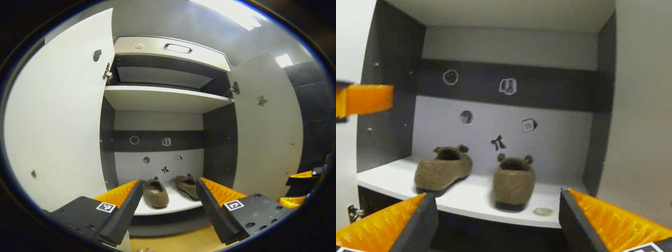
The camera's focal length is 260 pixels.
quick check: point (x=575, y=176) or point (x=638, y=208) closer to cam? point (x=638, y=208)
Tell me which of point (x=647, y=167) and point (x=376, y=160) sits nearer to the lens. point (x=647, y=167)
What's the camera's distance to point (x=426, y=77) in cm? 68.6
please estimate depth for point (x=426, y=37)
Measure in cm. 67.5
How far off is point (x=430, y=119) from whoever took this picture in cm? 69.7
